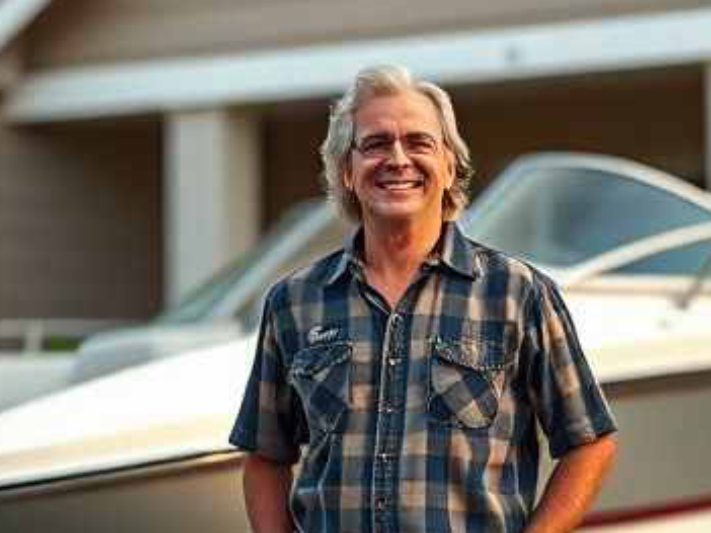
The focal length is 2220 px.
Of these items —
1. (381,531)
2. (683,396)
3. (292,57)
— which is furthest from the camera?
(292,57)

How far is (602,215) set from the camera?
277 inches

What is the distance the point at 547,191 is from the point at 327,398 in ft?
10.9

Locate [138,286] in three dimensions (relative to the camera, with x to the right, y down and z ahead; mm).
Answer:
(-1222, 114, 12531)

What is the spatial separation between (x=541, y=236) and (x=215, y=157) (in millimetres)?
4158

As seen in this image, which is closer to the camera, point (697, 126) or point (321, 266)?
point (321, 266)

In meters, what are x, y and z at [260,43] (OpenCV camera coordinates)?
(-0.46, -1.08, 10.77)

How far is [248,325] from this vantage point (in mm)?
6997

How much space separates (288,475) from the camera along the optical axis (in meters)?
3.97

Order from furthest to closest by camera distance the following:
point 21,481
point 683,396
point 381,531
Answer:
point 683,396
point 21,481
point 381,531

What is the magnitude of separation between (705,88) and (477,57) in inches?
45.0

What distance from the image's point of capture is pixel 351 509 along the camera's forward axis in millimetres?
3688

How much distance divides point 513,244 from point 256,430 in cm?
301

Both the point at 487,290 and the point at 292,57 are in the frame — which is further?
the point at 292,57

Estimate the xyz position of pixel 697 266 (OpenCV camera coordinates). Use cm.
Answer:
(110, 0, 712)

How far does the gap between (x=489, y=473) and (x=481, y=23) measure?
22.0 feet

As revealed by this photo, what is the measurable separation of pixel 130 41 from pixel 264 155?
222cm

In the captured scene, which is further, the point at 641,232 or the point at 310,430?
the point at 641,232

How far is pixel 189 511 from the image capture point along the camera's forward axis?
5706 mm

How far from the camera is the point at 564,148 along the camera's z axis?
40.6 ft

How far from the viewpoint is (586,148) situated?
12.3 meters

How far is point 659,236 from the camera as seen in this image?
6.99 metres

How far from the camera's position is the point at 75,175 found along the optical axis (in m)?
12.0
